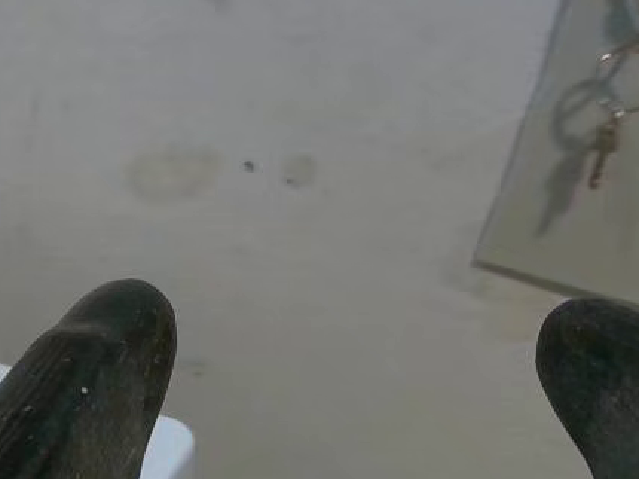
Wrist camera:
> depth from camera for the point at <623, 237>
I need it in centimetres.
41.5 centimeters or so.
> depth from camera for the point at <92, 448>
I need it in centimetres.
6.7 centimeters or so.
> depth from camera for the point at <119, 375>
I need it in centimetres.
7.5 centimeters or so.
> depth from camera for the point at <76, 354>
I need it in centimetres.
7.0 centimeters or so.
